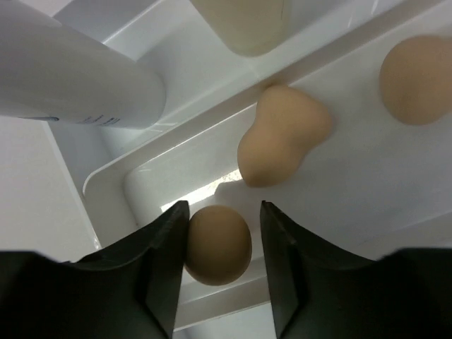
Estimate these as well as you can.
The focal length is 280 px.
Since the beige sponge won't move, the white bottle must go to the right in the image to meet it.
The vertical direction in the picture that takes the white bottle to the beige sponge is down.
